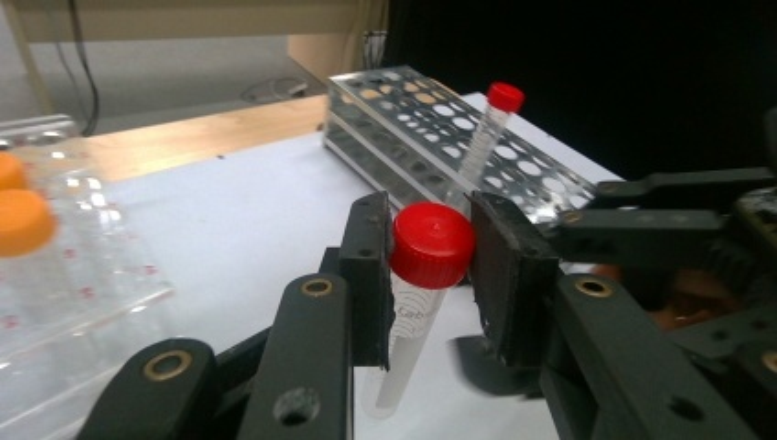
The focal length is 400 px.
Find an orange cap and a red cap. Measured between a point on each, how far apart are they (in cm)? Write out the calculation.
Orange cap: at (28, 224), depth ≈ 12.2 cm
Red cap: at (433, 230), depth ≈ 10.2 cm
Difference across the image ≈ 12.3 cm
Depth difference = 12.2 − 10.2 = 2.0 cm
Total distance = √(difference across the image² + depth difference²) = √(12.3² + 2.0²) = 12.5 cm
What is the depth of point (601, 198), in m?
0.159
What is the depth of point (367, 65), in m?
1.849
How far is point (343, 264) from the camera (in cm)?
7.6
